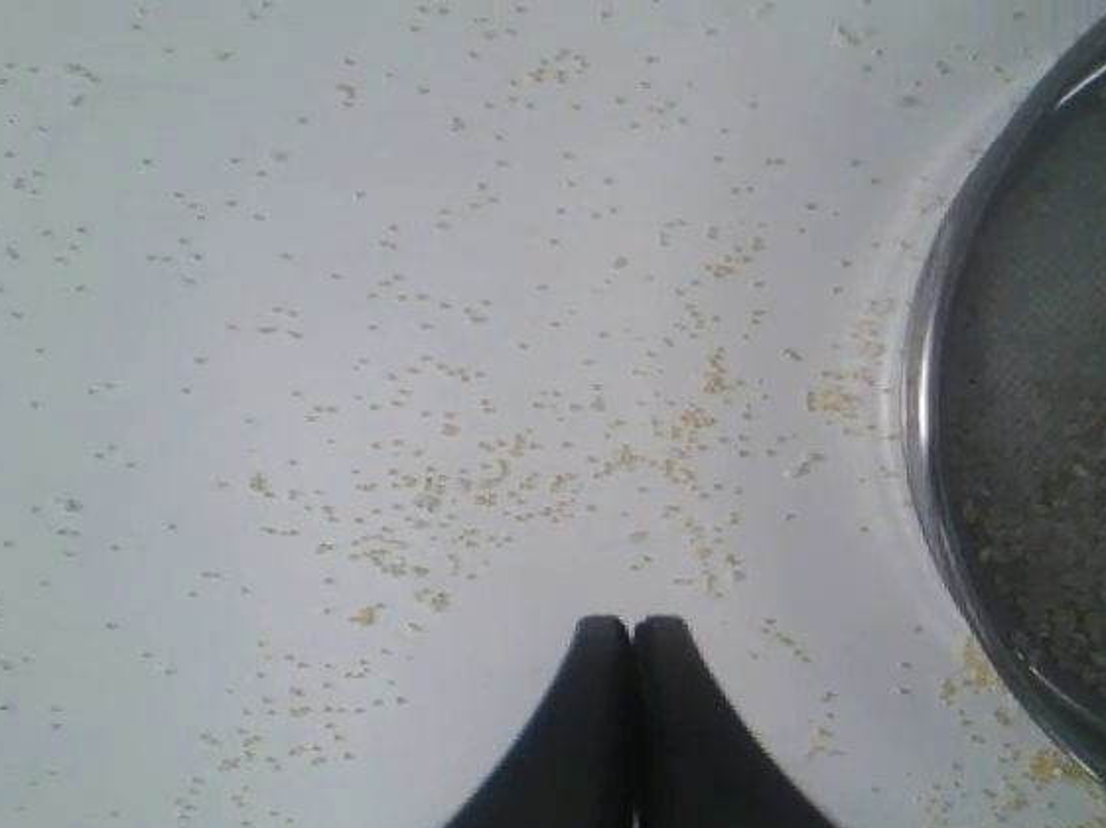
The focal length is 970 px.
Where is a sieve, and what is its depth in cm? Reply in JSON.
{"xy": [1077, 355], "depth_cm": 24.7}
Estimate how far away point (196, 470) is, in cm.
26.8
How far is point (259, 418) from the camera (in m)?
0.266
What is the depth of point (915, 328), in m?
0.241
